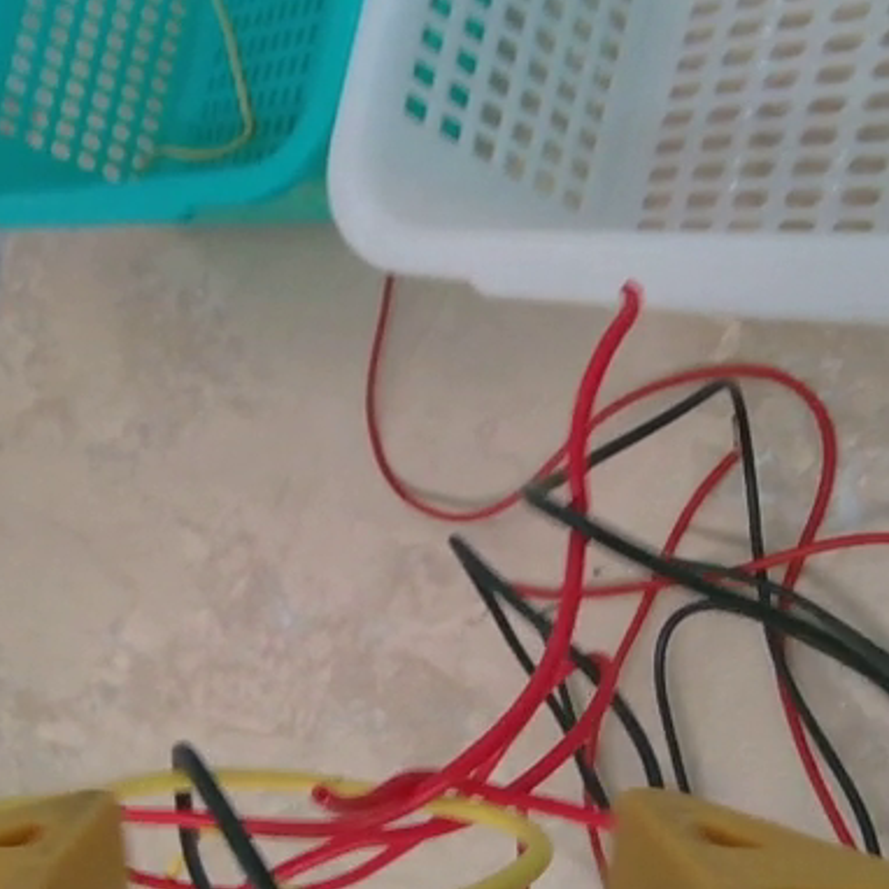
the white basket near (783, 133) left or right of hand:
Right.
the white basket near (783, 133) depth along approach from the gripper tips:
23.6 centimetres.
Wrist image vertical direction from the gripper axis for the white basket near (783, 133):
Up.
